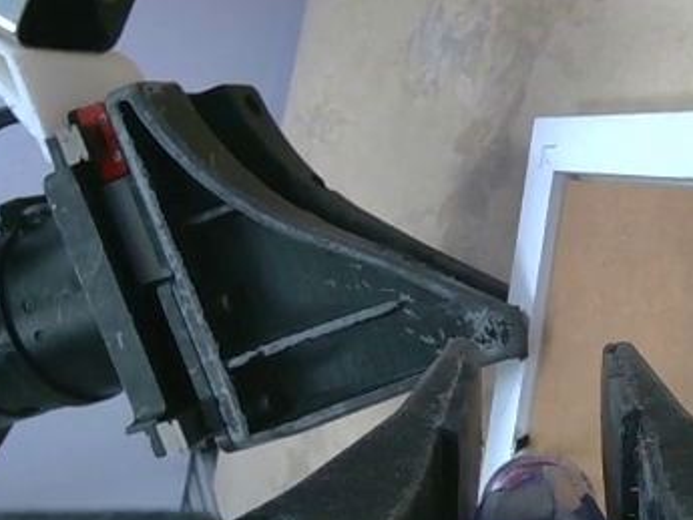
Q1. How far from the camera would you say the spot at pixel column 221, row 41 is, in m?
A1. ~0.586 meters

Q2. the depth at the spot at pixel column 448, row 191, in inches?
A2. ~13.0 inches

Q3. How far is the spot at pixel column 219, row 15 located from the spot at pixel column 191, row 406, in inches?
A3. ~15.2 inches

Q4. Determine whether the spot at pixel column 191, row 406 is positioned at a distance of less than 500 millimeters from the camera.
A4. Yes

